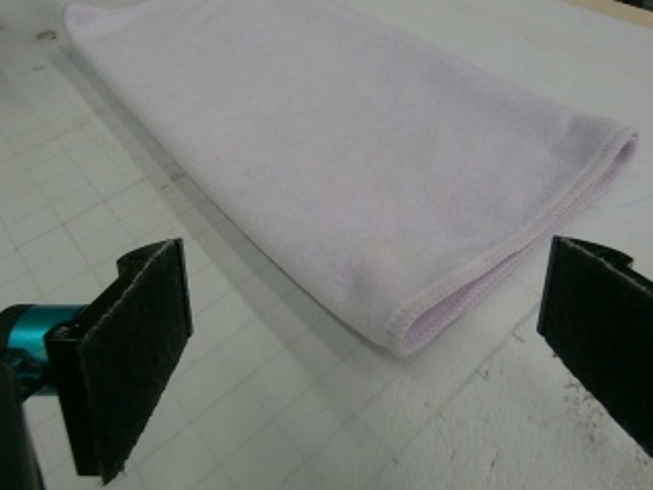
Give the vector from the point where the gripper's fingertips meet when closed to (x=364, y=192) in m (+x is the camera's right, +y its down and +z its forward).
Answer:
(0.013, -0.034, 0.122)

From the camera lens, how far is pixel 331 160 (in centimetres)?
25.2

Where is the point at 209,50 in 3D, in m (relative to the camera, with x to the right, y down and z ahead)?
(-0.090, -0.149, 0.336)

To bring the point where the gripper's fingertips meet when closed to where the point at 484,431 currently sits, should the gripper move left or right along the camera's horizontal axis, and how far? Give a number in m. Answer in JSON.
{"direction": "right", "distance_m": 0.050}

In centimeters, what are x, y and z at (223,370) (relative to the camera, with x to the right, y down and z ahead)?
(-4.1, 5.0, 17.6)

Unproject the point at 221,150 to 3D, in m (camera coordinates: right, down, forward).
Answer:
(-0.062, -0.056, 0.261)

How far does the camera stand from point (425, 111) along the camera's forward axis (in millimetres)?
276

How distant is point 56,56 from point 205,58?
0.125 metres

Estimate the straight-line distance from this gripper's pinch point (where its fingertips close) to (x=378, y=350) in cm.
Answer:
7.7

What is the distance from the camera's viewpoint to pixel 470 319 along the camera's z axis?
0.611ft

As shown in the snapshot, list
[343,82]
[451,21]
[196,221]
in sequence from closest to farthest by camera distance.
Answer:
[196,221] < [343,82] < [451,21]

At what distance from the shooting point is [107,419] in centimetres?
6.7

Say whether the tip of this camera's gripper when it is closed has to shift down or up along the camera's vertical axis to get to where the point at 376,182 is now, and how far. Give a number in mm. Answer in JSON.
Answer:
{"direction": "up", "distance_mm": 40}

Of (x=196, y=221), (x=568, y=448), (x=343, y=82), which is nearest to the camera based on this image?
(x=568, y=448)

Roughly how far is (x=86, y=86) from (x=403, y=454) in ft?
1.036

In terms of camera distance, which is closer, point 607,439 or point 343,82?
point 607,439

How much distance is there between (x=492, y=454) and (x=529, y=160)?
0.160 m

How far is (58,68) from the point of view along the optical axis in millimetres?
332

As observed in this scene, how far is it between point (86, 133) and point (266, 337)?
0.192 metres

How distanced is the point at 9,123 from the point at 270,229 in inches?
8.28

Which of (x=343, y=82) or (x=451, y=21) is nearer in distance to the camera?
(x=343, y=82)

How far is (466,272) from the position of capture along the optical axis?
192mm

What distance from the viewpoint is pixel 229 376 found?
175mm

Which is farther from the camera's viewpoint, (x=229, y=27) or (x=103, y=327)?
(x=229, y=27)

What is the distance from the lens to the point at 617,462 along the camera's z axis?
0.494 ft

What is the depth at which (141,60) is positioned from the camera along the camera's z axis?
1.083 ft

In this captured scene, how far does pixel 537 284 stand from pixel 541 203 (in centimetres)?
5.1
